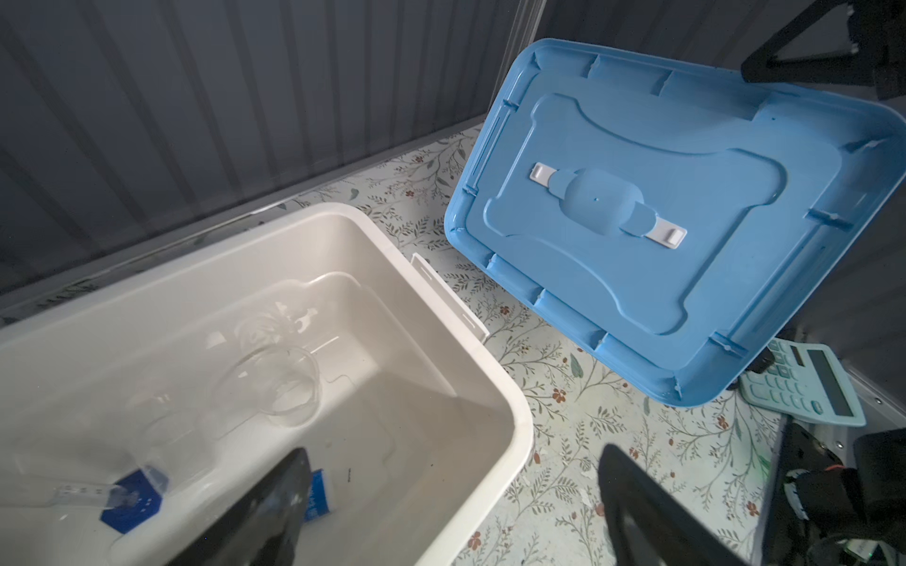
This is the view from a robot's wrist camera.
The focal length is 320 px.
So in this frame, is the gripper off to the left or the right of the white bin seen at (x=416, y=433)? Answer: right
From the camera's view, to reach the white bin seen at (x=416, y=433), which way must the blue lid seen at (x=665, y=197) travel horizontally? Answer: left
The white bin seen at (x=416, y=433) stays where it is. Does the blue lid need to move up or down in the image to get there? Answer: down
